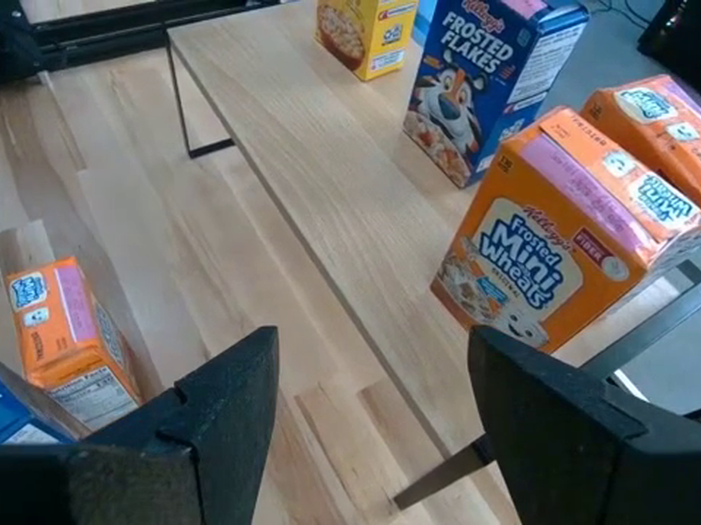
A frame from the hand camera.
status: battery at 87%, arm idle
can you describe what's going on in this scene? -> some cereal boxes are set out on a light wood table, and more boxes are down on the wooden floor to the left. two dark gripper fingers reach in from the bottom of the view, with nothing held between them.
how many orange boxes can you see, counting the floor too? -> there are three orange boxes in view.
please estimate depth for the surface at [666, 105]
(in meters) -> The z-distance from the camera to the surface at [666, 105] is 0.207 m.
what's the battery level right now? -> the battery is at 87%.
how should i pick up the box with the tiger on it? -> grip it gently across its narrow sides so the cardboard doesn't get crushed.
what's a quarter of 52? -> it's 13
